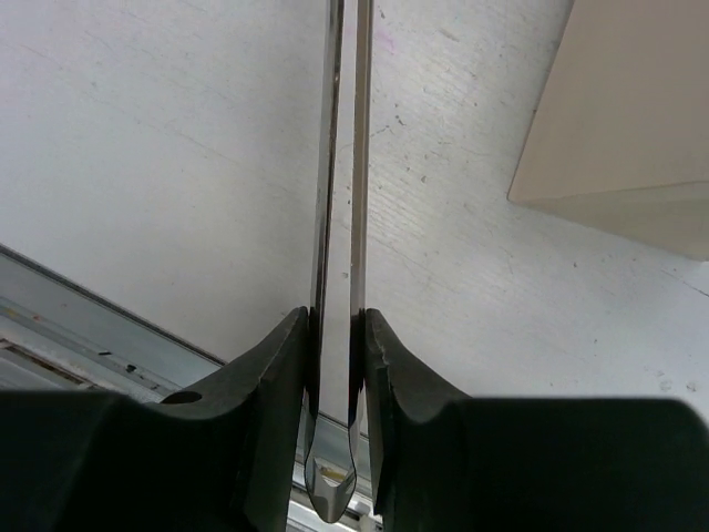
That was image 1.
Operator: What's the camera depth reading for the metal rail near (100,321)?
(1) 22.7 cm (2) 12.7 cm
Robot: 1
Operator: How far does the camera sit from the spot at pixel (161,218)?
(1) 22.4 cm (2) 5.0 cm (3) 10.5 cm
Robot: 1
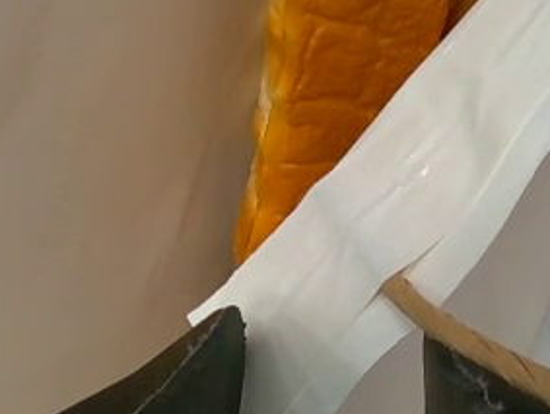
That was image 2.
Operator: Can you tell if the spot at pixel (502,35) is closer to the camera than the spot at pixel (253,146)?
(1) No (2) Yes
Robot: 2
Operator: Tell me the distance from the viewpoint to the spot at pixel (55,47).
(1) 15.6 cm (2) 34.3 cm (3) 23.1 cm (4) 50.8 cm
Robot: 3
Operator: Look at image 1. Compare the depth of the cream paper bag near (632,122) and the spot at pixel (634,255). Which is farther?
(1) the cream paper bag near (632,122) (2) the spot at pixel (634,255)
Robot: 2
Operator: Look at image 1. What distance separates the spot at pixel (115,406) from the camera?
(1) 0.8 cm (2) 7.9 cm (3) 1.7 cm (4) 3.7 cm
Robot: 4
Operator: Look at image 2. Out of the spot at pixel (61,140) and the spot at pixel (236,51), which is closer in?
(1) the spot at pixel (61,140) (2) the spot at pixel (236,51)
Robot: 1
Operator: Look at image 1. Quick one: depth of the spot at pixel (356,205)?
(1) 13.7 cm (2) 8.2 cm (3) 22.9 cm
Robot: 3
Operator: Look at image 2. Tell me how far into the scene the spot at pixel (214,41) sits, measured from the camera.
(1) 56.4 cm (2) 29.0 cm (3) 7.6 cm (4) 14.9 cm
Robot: 2
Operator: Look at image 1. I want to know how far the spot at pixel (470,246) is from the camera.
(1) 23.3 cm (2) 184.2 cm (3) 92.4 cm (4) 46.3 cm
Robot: 1
